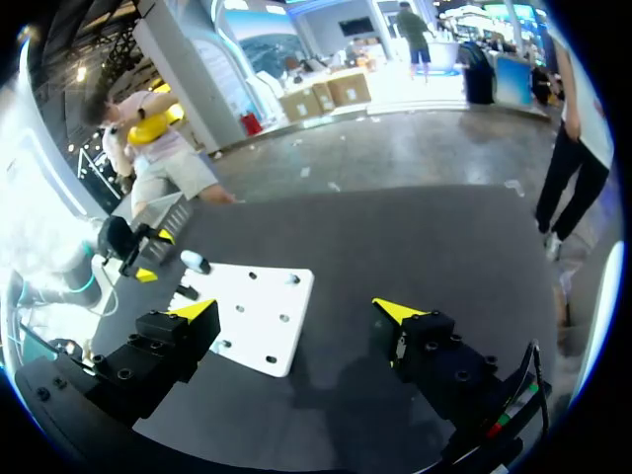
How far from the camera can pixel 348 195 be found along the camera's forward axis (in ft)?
1.276

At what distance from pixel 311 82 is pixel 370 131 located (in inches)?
56.12

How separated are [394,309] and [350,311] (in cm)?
17.5

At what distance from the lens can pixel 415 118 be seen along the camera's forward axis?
1.928 m

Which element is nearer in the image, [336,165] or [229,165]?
[336,165]

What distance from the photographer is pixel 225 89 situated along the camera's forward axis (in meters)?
2.672

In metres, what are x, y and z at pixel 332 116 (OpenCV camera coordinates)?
(0.400, -1.587, 2.582)

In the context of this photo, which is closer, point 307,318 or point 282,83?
point 307,318

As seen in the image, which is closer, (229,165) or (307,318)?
(307,318)

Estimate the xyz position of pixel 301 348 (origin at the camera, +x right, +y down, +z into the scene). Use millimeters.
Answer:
(-2, 150, 237)

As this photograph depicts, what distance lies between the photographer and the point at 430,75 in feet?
7.559

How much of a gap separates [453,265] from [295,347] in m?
0.234

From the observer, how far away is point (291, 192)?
1.834 meters

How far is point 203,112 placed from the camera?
2901 mm

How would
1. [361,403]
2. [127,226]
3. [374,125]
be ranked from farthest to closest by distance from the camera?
[374,125]
[127,226]
[361,403]

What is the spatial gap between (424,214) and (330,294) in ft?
0.629

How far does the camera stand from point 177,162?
0.962 m

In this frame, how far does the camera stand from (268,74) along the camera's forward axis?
2976mm

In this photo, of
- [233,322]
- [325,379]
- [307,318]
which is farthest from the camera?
[233,322]

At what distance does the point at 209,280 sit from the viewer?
371 millimetres

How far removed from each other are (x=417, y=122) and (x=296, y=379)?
8.196ft

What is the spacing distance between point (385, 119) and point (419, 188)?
2.354 meters

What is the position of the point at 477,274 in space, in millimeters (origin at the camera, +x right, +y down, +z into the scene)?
(226, 57, 198)
